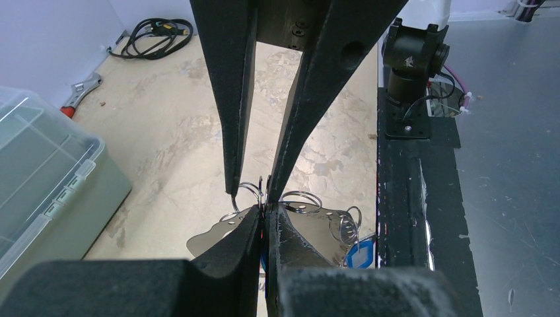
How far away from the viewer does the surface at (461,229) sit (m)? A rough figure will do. 0.36 meters
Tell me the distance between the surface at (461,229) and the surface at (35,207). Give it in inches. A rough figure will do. 21 inches
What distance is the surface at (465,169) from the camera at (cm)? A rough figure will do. 41 centimeters
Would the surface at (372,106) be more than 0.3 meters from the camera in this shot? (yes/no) yes
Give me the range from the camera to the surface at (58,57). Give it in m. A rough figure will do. 0.67 meters
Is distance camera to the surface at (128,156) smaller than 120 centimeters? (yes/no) yes
